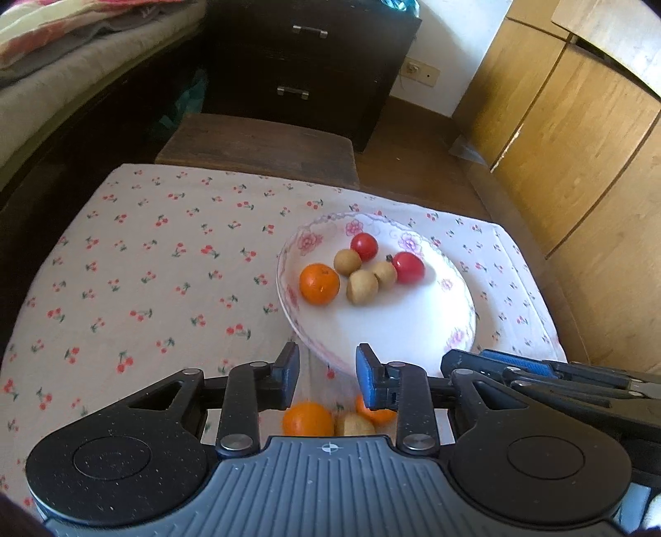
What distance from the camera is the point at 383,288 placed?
0.939 feet

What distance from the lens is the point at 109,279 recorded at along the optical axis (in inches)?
8.67

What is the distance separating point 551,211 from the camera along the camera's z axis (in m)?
0.713

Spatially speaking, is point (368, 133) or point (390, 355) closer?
point (390, 355)

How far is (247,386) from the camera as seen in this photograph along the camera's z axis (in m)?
0.088

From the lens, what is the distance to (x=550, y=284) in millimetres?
708

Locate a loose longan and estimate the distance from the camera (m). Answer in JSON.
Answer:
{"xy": [354, 424], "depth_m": 0.192}

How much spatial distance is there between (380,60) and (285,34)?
0.908ft

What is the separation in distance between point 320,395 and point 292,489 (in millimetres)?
182

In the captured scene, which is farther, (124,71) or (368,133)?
(368,133)

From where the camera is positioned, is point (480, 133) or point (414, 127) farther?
point (414, 127)

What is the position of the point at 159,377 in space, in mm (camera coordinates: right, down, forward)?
(-123, 70, 190)

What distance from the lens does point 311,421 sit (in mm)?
182

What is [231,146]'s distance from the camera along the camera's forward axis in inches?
15.30

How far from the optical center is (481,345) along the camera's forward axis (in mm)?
293

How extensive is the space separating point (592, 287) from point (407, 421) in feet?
2.661

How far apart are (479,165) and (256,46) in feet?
2.947

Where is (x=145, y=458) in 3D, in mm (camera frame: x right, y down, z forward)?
(-40, 38, 49)
